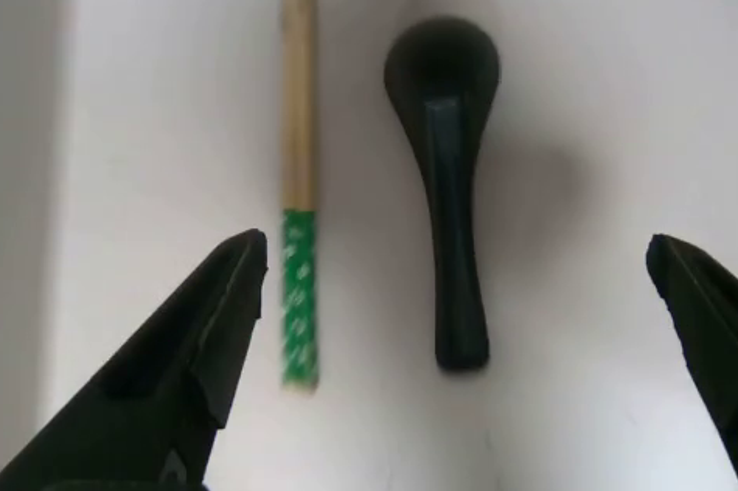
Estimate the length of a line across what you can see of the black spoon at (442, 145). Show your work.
Actual size ≈ 14.0 cm
Opposite edges: (442, 17), (442, 369)
Apparent size = 369 − 17 = 352 px
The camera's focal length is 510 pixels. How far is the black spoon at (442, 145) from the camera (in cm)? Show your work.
Depth = focal length × actual size ÷ apparent size = 510 × 14.0 ÷ 352 = 20.3 cm
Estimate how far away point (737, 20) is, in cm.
19.9
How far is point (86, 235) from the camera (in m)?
0.218
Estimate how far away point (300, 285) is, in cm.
20.8
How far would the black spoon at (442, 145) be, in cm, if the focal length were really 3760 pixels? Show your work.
Depth = focal length × actual size ÷ apparent size = 3760 × 14.0 ÷ 352 = 149.5 cm
